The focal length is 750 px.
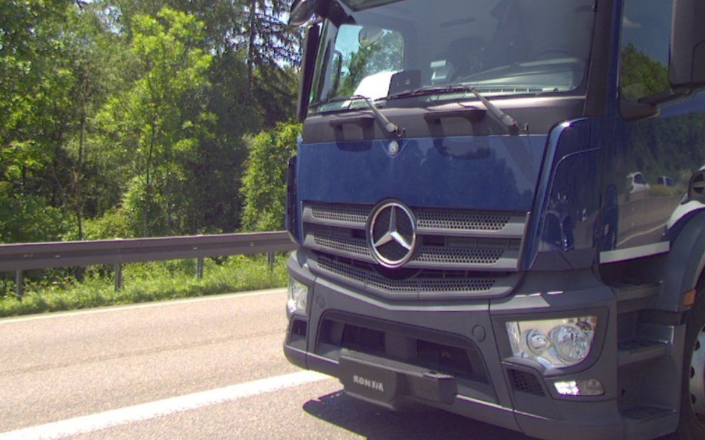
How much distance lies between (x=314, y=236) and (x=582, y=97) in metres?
1.96

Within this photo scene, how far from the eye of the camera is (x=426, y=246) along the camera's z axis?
162 inches

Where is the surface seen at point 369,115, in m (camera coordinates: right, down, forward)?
(0.10, -0.60, 4.41)

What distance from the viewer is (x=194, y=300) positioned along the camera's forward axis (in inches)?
366

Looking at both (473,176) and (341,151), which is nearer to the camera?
(473,176)

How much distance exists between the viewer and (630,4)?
485cm

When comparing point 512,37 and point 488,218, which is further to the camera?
point 512,37

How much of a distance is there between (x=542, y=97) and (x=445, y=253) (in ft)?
3.01

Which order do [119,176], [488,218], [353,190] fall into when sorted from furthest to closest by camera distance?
[119,176], [353,190], [488,218]

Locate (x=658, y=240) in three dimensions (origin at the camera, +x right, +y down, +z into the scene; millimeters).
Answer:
(1533, 98, 3943)

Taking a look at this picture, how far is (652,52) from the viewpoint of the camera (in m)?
4.27

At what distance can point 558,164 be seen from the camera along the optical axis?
3647 millimetres

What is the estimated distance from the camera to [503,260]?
150 inches

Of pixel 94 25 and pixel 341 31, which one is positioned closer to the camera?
pixel 341 31

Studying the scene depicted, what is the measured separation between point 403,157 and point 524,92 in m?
0.84

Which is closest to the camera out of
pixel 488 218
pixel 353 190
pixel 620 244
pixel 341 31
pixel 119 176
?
pixel 620 244

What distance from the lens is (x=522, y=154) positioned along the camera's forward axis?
3721mm

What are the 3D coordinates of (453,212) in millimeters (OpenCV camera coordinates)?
(531, -41, 4014)

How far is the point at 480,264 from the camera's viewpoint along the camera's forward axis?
3.89 m

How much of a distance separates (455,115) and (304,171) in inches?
55.4

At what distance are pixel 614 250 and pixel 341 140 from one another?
1.75 m

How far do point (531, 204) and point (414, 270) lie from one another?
0.98 metres

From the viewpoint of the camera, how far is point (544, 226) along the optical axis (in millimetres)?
3684
